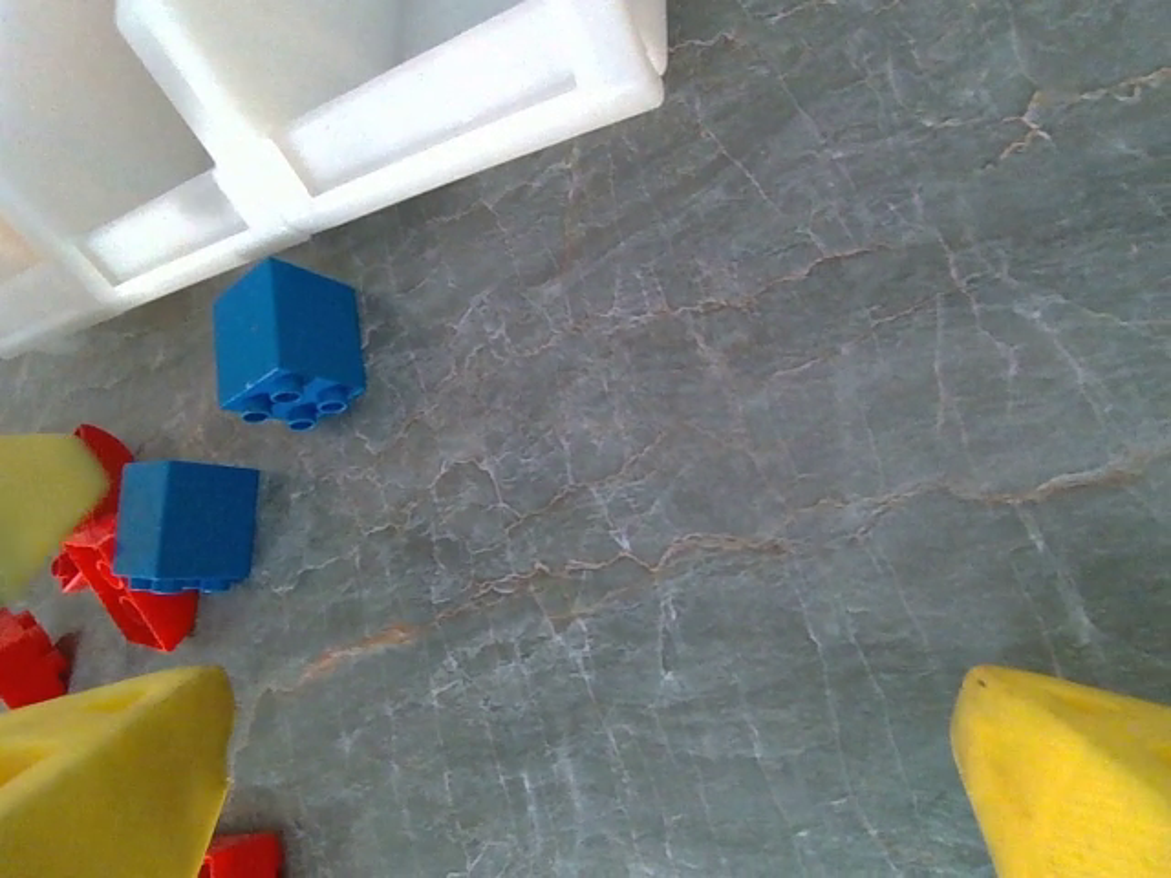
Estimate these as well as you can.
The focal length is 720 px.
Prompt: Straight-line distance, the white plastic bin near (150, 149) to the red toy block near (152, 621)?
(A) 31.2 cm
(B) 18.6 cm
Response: B

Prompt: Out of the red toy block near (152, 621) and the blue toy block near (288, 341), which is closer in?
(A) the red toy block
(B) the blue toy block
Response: B

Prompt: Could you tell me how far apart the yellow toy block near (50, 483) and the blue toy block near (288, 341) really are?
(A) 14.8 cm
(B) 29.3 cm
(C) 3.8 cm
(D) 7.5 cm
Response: D

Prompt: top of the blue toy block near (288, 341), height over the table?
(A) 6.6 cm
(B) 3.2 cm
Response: B

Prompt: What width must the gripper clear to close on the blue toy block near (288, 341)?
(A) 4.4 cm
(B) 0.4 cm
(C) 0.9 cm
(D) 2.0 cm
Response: A

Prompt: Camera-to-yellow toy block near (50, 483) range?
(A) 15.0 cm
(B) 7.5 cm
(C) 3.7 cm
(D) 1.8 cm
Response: A

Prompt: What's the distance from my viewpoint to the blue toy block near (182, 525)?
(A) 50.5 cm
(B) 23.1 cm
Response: B

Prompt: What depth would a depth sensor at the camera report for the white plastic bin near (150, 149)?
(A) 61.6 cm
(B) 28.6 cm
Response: B

